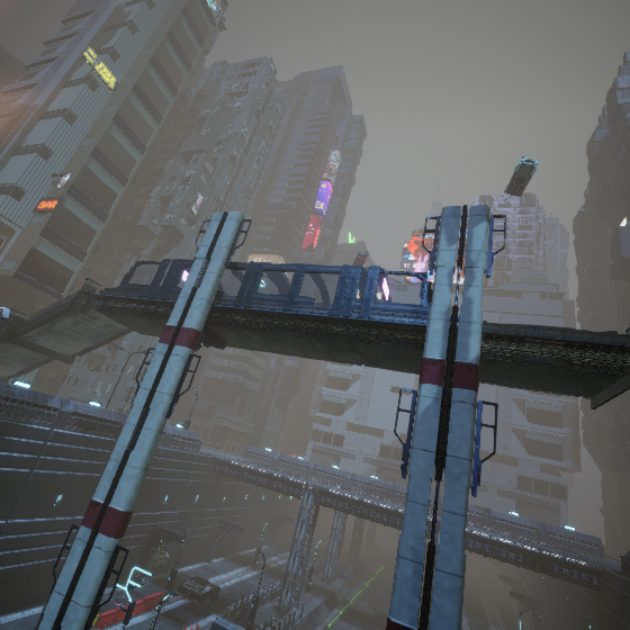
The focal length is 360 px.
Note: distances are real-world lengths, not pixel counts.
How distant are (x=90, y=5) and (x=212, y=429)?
77.1m

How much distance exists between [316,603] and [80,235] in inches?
2012

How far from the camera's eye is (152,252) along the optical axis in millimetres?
59544

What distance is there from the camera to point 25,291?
1618 inches

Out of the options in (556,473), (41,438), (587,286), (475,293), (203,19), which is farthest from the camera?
(587,286)

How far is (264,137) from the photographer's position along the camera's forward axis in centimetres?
7429

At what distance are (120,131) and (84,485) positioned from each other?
42779mm

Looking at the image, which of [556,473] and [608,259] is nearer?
[556,473]

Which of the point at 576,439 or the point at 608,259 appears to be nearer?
the point at 576,439

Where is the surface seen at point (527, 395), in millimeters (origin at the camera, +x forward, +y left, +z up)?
(72518, -42701, -16202)

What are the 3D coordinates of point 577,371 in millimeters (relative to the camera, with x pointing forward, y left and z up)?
(15026, -10963, -2373)

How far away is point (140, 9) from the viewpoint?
5137cm

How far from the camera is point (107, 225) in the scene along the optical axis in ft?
163

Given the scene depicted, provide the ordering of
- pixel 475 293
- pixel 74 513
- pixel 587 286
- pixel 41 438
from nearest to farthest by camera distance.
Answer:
1. pixel 475 293
2. pixel 41 438
3. pixel 74 513
4. pixel 587 286

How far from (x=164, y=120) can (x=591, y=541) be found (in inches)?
3207

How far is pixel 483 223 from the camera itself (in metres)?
16.9

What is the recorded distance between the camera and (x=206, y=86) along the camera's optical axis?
74.3 metres

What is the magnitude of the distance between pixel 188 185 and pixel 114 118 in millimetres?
13817

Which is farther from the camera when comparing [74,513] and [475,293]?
[74,513]

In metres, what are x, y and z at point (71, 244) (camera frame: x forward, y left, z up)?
(42.68, 28.88, 8.33)

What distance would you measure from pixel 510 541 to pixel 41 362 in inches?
1818

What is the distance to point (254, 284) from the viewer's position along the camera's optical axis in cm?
2115

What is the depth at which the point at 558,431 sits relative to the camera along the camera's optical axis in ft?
224
